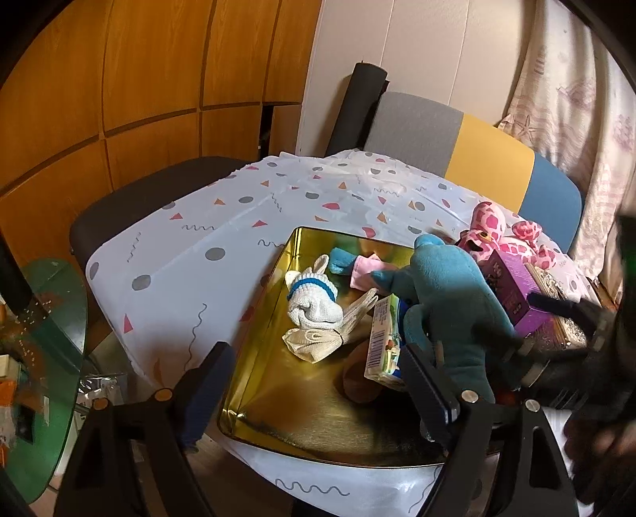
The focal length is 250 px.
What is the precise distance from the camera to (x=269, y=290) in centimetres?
25.4

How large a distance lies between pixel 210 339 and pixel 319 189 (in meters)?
0.43

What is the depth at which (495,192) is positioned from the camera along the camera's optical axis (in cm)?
78.2

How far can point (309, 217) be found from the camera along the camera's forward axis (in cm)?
44.9

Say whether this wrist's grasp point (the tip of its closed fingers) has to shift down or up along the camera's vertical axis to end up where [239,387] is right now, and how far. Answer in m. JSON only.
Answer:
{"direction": "down", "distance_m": 0.065}

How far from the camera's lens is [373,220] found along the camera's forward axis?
46.6cm

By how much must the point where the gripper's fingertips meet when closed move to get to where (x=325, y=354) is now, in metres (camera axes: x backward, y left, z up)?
(-0.087, -0.010, -0.036)

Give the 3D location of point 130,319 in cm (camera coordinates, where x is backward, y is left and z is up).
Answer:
(-23.9, 23.0, -5.2)

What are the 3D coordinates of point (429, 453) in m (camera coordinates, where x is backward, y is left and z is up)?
(-0.172, -0.111, -0.171)

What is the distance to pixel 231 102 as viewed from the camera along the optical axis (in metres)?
0.77

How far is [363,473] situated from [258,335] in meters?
0.17

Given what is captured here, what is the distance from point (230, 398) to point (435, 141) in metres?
1.11

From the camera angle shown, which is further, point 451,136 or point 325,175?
point 451,136

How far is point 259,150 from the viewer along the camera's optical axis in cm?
110.8

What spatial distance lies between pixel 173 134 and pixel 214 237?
1.911ft

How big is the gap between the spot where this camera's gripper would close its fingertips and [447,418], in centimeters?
8.2

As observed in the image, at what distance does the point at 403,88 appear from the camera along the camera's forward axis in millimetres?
912

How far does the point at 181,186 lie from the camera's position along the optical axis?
51.1cm

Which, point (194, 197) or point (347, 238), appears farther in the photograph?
point (194, 197)

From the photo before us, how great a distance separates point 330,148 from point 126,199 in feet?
3.26

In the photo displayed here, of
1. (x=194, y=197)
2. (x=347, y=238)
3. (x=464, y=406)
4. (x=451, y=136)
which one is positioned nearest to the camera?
(x=464, y=406)

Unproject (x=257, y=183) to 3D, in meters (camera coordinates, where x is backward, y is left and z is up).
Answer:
(-0.544, 0.138, 0.225)

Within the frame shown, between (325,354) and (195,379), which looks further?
(325,354)

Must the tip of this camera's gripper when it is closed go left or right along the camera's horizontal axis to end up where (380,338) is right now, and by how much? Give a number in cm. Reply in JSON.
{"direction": "right", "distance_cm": 5.2}

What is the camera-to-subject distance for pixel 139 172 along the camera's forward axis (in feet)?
1.87

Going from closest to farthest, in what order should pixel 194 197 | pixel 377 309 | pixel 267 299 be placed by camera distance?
pixel 377 309 → pixel 267 299 → pixel 194 197

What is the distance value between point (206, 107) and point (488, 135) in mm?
1148
